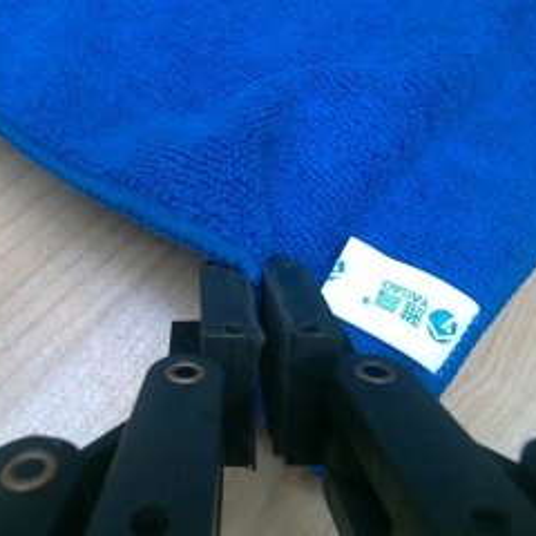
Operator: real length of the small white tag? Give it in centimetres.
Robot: 2.9
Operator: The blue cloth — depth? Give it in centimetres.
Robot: 11.8
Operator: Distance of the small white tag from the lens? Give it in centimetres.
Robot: 10.3
